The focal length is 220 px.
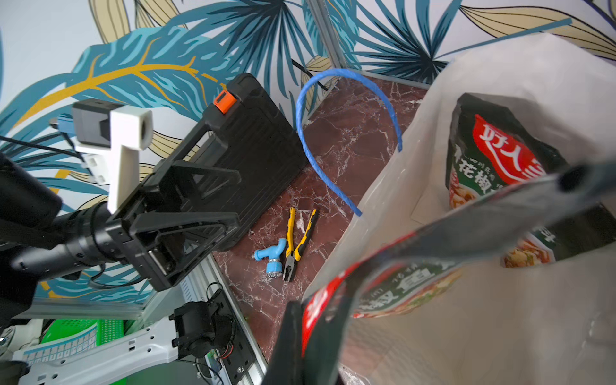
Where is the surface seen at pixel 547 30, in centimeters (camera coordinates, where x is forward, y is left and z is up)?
(34.5, -39.1, 23.6)

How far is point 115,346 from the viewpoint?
372mm

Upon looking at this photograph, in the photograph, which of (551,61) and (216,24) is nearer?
(551,61)

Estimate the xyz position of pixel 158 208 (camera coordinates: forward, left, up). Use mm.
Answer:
(232, 154, -19)

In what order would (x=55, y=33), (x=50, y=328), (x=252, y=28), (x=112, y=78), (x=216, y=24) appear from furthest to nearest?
(x=50, y=328), (x=252, y=28), (x=216, y=24), (x=112, y=78), (x=55, y=33)

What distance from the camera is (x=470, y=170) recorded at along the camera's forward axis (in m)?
0.295

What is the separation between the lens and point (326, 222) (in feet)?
1.747

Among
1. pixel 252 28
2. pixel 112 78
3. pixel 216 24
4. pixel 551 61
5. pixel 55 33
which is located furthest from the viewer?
pixel 252 28

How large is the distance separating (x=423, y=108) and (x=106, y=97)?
0.572 meters

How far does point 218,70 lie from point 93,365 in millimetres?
590

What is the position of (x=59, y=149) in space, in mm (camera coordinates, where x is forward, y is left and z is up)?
(429, 483, 73)

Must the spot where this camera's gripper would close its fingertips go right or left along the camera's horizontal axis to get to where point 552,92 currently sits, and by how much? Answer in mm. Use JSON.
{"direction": "right", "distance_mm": 236}

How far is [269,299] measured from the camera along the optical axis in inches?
20.44

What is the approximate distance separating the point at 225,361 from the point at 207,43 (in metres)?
0.686

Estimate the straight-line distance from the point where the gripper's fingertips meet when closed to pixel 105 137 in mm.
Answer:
204

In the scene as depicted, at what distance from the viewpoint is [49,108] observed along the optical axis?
0.396 metres

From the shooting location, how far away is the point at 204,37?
0.492 meters

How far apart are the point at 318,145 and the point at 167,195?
1.537 feet

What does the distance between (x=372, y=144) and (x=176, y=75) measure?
1.604ft

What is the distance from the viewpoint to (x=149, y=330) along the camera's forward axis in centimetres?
40.1

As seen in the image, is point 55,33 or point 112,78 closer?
point 55,33

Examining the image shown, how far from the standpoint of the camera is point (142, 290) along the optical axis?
686 millimetres

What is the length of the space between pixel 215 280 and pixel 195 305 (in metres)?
0.160

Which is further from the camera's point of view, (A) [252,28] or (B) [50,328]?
(B) [50,328]

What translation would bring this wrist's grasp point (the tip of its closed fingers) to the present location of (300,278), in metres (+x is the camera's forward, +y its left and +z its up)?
(0.410, 0.006, -0.144)

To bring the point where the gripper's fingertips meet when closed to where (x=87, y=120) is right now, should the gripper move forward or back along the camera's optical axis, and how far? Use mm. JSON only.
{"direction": "forward", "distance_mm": 76}

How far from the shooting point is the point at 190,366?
53.6 cm
